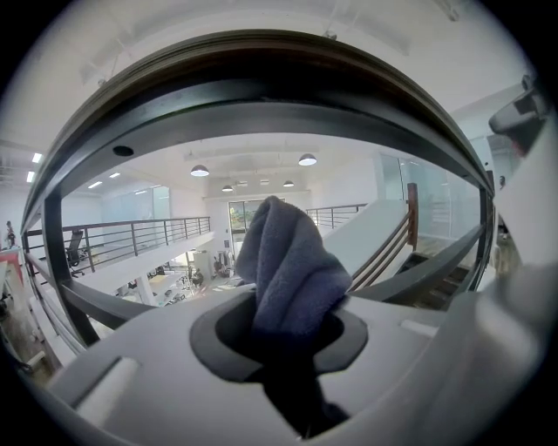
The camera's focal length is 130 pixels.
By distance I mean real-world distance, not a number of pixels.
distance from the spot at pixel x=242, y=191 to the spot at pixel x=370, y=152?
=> 18.3 feet
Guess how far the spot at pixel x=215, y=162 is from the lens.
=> 15.9 feet
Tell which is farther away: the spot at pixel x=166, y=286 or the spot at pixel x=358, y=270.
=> the spot at pixel x=166, y=286
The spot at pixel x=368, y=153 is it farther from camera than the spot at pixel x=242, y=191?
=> nope
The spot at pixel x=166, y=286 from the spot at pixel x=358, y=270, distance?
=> 16.6 feet
